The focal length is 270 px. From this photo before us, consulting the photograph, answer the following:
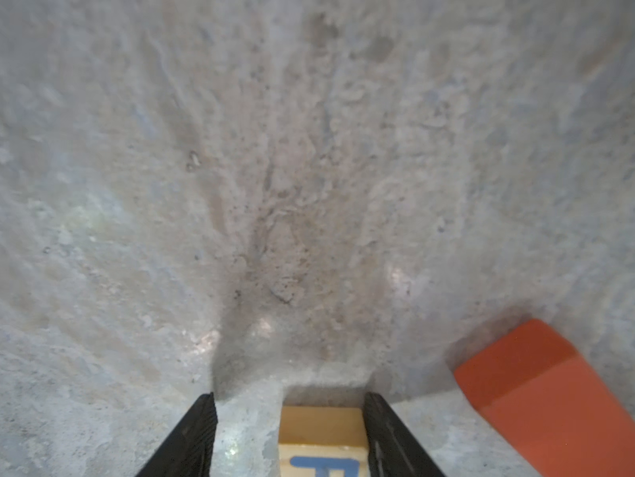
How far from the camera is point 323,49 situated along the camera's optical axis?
64 millimetres

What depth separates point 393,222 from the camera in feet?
0.26

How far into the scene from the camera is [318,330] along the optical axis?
0.09m

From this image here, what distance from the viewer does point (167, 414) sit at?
0.319ft

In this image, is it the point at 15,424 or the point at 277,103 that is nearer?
the point at 277,103

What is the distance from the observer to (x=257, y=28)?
0.205 ft

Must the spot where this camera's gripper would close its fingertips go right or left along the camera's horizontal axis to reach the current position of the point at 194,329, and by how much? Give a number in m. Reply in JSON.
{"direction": "left", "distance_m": 0.030}

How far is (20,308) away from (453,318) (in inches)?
5.74

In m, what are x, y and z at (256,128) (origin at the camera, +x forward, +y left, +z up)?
(0.068, 0.016, 0.026)

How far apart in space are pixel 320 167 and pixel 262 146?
16 millimetres

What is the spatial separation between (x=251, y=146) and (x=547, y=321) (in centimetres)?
10.1

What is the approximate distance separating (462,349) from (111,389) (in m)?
0.13

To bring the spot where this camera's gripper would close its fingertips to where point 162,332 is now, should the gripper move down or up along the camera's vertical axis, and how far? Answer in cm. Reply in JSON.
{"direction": "up", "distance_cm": 2.6}

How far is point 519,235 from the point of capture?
0.08 m

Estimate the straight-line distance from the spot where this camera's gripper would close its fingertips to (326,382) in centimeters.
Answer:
1.7

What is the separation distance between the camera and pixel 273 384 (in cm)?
9.4

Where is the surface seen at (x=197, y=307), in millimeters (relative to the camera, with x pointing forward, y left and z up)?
(83, 40, -21)

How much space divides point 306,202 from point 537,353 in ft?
0.25

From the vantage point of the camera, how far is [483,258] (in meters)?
0.08

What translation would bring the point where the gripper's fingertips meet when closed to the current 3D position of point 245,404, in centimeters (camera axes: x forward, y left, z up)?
(0.7, 1.6, -0.3)

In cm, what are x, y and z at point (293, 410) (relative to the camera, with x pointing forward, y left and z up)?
(9.5, 0.9, -5.9)

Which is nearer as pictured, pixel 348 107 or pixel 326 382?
pixel 348 107

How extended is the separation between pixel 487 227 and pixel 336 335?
0.05 m

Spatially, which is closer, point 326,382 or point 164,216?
point 164,216

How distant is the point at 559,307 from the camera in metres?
0.09
